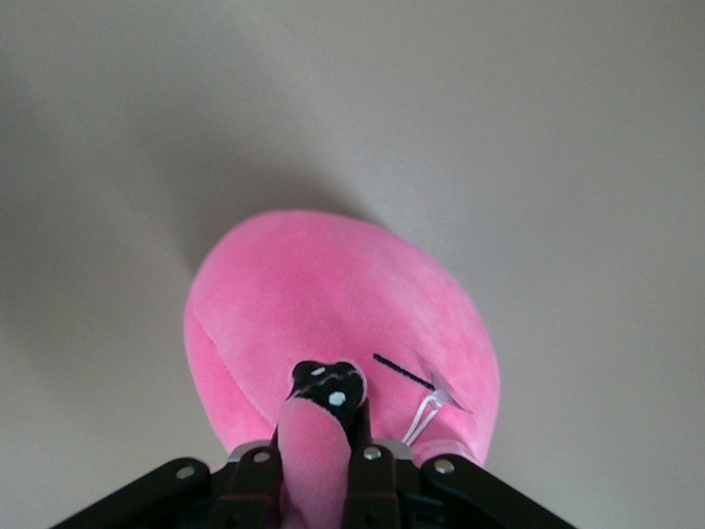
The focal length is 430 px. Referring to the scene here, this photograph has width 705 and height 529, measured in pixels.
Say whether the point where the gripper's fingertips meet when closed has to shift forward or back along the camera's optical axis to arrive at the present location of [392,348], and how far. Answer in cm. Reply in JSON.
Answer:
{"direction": "forward", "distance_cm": 4.5}

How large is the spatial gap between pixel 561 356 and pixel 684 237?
147mm

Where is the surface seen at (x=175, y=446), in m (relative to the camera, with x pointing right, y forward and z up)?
(-0.161, 0.379, -0.162)

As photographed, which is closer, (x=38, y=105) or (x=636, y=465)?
(x=38, y=105)

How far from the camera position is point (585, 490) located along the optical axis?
0.404m

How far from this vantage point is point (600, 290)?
1.216 feet

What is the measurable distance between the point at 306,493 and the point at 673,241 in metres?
0.396

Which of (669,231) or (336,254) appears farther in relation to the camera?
(669,231)

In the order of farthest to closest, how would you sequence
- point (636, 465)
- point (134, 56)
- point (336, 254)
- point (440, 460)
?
point (636, 465), point (134, 56), point (336, 254), point (440, 460)

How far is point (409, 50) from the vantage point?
330mm

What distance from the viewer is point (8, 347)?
1.174 feet

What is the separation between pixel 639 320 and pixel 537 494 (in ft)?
0.621

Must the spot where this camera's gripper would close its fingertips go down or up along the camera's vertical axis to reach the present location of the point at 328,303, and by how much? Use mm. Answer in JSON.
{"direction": "up", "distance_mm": 40}

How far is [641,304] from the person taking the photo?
0.374 meters

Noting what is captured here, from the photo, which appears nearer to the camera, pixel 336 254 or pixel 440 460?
pixel 440 460

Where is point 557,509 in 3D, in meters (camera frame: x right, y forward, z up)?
(0.195, 0.407, -0.235)

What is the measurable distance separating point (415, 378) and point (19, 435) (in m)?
0.372

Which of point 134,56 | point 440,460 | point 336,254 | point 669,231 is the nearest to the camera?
point 440,460

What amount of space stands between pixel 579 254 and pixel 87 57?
426 millimetres

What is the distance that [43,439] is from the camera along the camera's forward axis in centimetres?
37.3

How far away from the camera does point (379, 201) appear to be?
13.76 inches

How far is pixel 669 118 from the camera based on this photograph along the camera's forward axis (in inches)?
13.69

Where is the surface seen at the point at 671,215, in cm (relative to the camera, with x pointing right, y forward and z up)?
(27.1, 36.2, 4.4)

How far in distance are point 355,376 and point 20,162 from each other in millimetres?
347

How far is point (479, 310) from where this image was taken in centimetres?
36.9

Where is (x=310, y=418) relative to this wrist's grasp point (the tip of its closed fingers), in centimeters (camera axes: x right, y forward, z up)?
(-0.2, -4.1, 1.6)

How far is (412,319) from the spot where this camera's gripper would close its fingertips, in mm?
94
